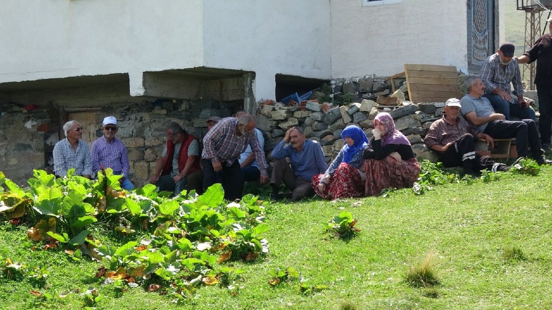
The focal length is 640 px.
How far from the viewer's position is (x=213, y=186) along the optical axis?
6.21 meters

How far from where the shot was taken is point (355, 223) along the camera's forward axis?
5.94 m

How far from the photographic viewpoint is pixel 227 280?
4.95m

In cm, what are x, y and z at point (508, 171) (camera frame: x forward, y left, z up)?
(788, -287, -20)

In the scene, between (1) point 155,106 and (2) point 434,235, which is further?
(1) point 155,106

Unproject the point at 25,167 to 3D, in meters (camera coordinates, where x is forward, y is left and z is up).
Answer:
(12.22, 4.80, -0.24)

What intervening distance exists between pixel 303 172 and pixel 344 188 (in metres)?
1.08

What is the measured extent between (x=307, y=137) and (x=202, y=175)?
67.1 inches

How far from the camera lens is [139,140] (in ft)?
36.2

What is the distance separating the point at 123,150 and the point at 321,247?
15.7 feet

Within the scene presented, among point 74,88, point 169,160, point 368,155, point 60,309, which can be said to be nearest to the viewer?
point 60,309

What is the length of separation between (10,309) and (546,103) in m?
7.89

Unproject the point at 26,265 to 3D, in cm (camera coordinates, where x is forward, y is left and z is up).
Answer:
(467, 183, -81)

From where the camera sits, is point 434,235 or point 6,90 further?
point 6,90

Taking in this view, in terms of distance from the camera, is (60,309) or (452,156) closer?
(60,309)

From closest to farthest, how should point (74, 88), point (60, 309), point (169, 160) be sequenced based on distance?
1. point (60, 309)
2. point (169, 160)
3. point (74, 88)

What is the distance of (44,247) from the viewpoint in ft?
16.5

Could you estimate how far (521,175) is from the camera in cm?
770

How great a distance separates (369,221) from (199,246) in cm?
187

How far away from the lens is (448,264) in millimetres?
5047

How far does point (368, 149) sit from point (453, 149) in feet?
4.42

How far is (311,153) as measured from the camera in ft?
29.4

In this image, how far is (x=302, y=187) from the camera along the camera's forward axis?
28.5 feet
